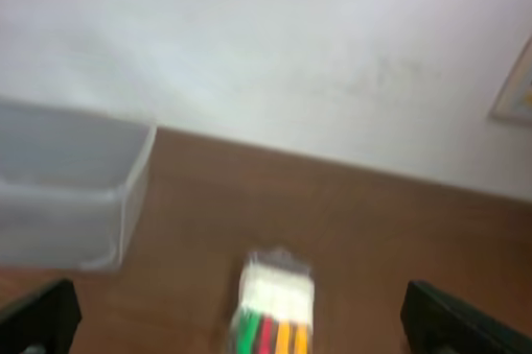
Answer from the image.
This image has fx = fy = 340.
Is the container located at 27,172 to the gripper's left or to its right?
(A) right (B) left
(B) left
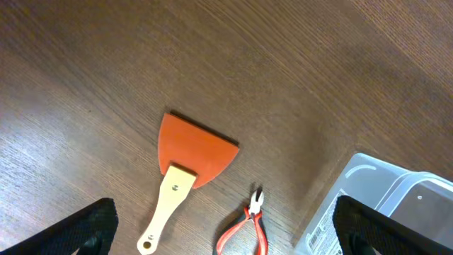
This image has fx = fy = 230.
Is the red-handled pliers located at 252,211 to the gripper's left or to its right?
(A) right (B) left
(A) right
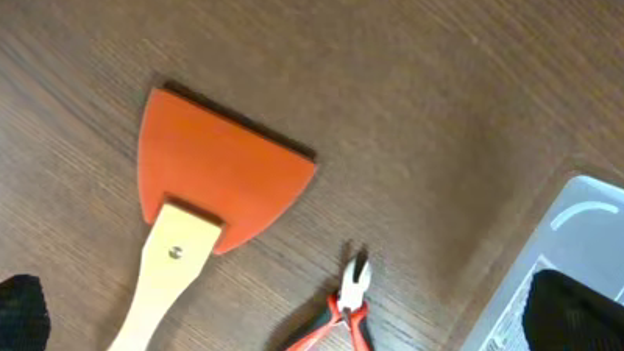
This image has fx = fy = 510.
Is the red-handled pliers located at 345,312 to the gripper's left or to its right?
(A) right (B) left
(A) right
